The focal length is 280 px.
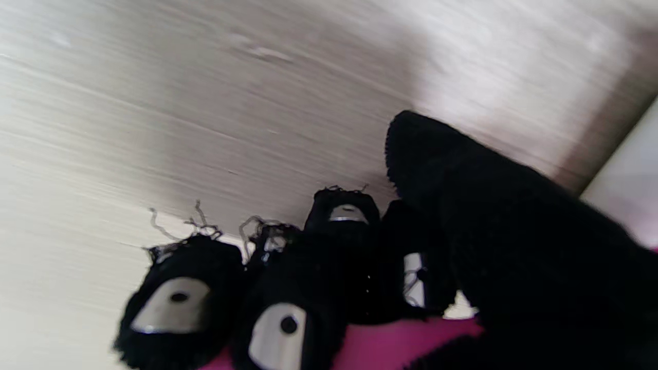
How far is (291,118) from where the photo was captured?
94 millimetres

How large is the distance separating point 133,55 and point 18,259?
0.147 metres

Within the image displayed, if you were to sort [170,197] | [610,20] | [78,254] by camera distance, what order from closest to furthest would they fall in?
[610,20]
[170,197]
[78,254]

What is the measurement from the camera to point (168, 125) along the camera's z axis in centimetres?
9.7

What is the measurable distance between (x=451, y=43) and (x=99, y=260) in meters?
0.185

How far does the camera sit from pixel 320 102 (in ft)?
0.297

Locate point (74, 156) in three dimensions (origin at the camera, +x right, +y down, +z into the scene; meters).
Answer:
(-0.093, -0.012, 0.105)

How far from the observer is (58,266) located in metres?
0.151

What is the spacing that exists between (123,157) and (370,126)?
9.2 cm

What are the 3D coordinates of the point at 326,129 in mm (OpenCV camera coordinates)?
(2, -20, 97)

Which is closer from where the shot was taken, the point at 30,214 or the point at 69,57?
the point at 69,57

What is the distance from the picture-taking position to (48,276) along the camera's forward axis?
0.514ft

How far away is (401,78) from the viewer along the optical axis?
0.281ft

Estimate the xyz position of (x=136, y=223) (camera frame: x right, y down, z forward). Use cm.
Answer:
(-8.4, 1.6, 12.8)

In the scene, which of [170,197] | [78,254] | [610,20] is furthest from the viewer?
[78,254]

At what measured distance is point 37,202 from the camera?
0.120m

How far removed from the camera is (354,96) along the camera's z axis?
89 mm

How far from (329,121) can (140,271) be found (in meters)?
0.134

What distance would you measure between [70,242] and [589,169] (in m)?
0.231

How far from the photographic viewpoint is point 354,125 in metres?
0.096

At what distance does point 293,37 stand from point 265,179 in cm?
5.2

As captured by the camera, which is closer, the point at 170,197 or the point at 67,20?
the point at 67,20

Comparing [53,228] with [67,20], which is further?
[53,228]
